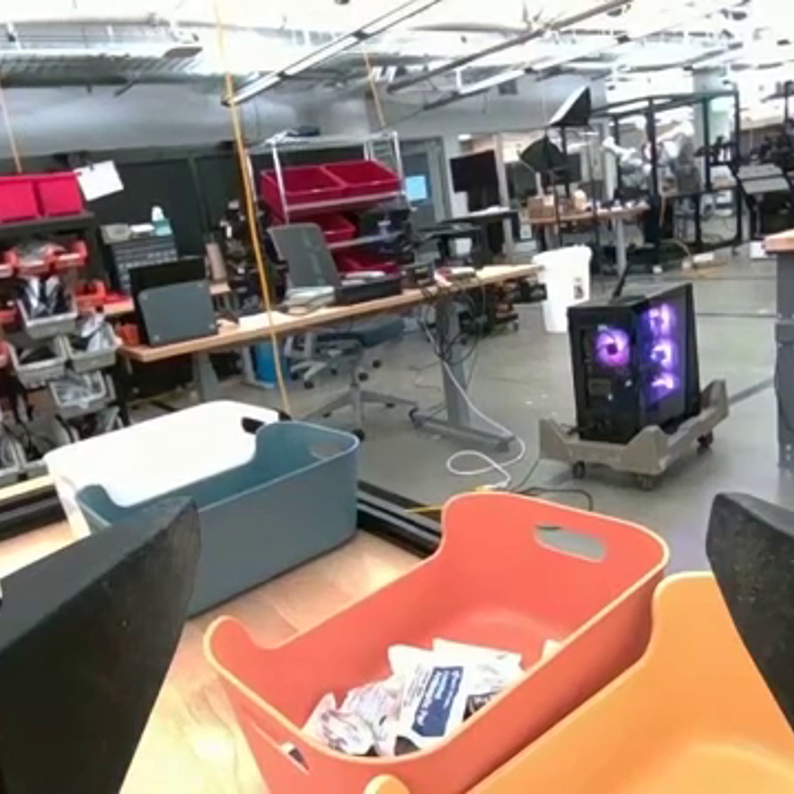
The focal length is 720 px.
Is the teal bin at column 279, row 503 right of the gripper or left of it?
Looks like left.
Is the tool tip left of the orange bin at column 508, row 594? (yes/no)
Yes.
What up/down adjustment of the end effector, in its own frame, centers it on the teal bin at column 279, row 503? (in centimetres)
Shift 19.8 centimetres down.
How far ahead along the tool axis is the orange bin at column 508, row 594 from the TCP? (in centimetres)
27.1 centimetres forward.
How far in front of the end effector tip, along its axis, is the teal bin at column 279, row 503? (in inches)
That'd be 14.5 inches.
